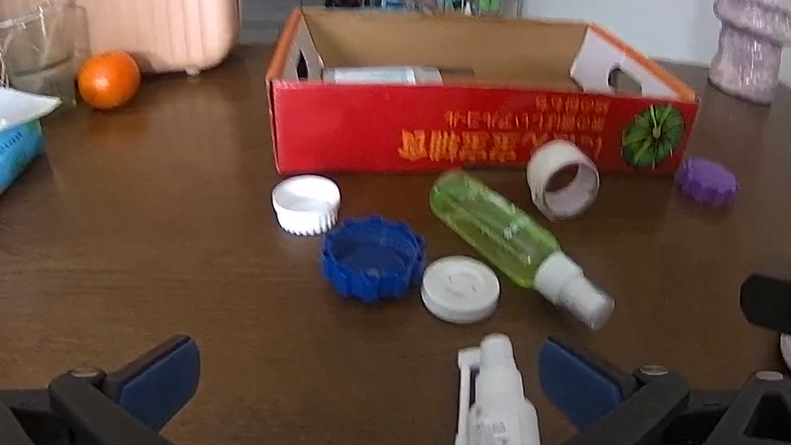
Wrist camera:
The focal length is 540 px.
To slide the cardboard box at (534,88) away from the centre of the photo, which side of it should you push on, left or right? Left.
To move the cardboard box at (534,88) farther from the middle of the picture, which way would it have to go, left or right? Right.
